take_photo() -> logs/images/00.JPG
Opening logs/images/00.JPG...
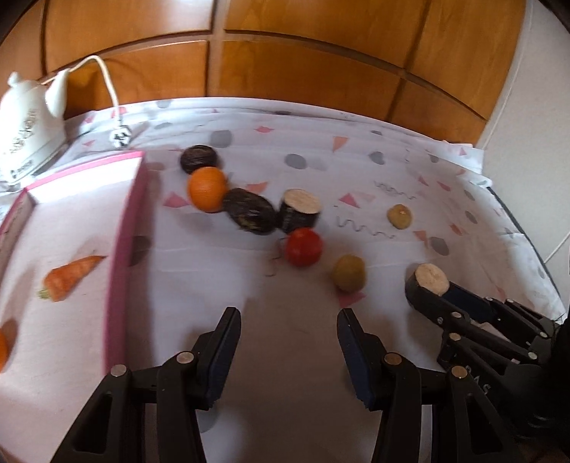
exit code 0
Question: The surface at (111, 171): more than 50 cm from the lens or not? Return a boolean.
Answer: False

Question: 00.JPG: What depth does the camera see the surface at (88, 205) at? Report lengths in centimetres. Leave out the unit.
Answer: 17.3

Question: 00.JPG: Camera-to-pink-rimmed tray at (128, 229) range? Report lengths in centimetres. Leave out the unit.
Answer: 14.4

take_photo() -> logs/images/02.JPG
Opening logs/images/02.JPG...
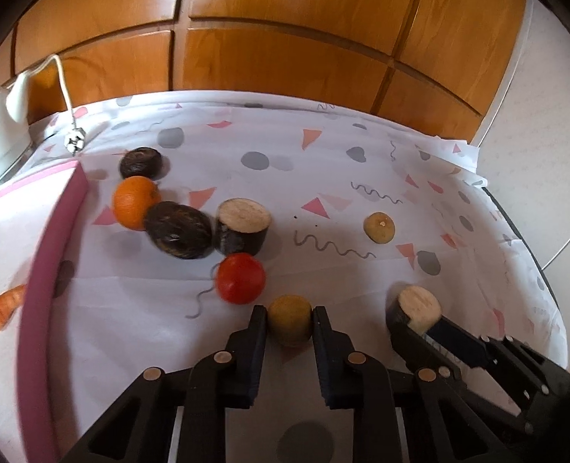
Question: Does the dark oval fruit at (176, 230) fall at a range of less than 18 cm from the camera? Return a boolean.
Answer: True

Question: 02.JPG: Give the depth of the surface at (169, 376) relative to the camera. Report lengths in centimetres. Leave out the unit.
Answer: 6.5

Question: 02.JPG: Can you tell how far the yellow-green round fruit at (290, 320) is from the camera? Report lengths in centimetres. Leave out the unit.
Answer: 10.6

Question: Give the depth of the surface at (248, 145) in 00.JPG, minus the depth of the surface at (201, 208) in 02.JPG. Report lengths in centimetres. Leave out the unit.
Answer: 10.6

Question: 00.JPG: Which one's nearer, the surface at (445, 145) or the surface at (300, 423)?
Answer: surface at (300, 423)

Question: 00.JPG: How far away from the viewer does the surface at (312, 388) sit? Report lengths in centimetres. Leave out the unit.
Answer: 11.2

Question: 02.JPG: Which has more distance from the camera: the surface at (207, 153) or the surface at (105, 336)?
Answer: surface at (207, 153)

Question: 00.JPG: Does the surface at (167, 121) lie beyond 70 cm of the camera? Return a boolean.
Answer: False

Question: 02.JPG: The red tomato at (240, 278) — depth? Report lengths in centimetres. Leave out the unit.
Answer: 12.3

